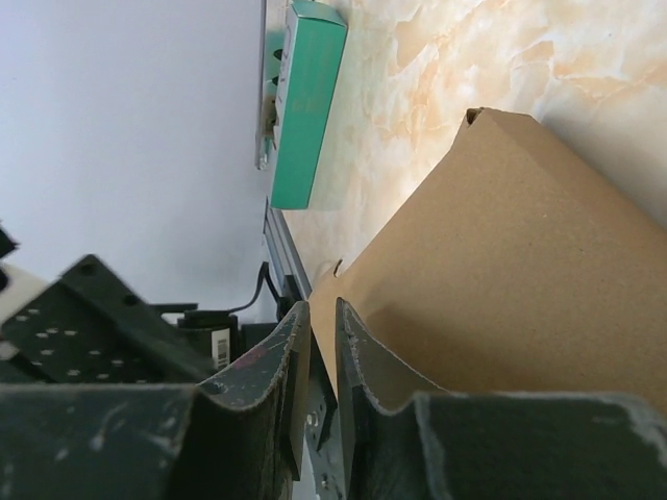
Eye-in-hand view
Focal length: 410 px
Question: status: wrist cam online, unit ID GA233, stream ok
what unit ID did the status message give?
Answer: The unit ID is GA233.

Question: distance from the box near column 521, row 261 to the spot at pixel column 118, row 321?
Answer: 204 millimetres

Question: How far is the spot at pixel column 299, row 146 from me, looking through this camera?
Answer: 382 millimetres

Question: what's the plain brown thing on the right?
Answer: a cardboard box

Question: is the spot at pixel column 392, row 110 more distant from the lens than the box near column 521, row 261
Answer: yes

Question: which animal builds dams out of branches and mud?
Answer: a beaver

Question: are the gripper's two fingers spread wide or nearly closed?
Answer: They're nearly closed, with just a narrow gap between the tips.

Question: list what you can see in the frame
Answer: A brown cardboard box, a green box, a marbled surface, a pale panel, a cable and black gripper parts.

